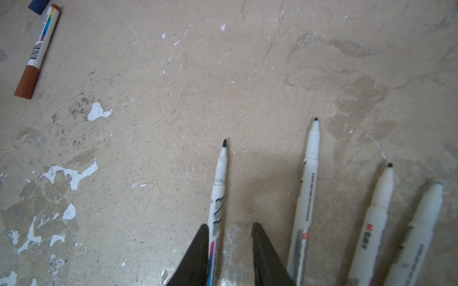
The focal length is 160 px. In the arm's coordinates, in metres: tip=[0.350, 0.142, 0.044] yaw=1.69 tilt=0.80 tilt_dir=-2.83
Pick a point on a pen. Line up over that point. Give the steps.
Pen: pixel (363, 263)
Going straight down, the gripper lands at: (234, 225)
Offset right in the picture ≈ 0.080 m
Offset up in the picture ≈ -0.017 m
Picture right, in the arm's axes = (cos(yaw), sin(yaw)) = (cos(1.69), sin(1.69)) = (-0.119, 0.993)
Picture up, in the arm's axes = (-sin(yaw), cos(yaw)) = (-0.993, -0.119)
Move = offset right · picture right + offset up · picture up = 0.080 · (-0.119, 0.993) + (-0.017) · (-0.993, -0.119) = (0.007, 0.081) m
Goal = tip + move = (0.350, 0.142) + (0.007, 0.081) = (0.357, 0.223) m
Distance to move = √(0.007² + 0.081²) = 0.081 m
Lined up already (within 0.02 m)? 0.081 ≥ 0.02, so no
